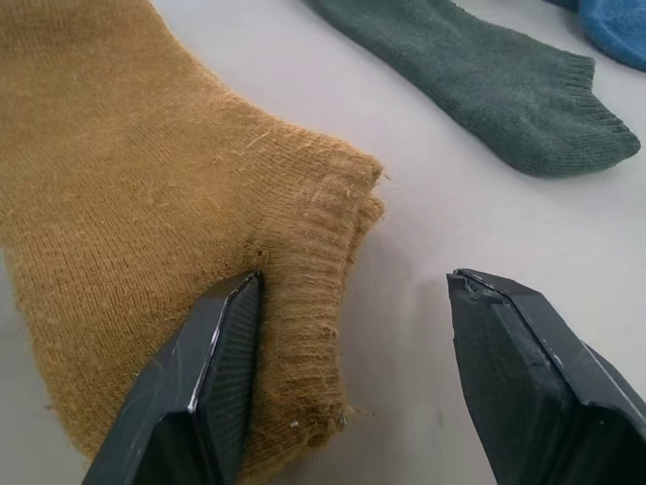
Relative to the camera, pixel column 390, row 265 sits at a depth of 0.118 metres.
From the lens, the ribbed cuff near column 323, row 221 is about 0.098 metres away.
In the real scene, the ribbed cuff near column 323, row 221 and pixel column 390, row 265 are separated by 0.031 metres, point to point.
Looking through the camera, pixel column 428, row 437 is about 0.093 metres away.
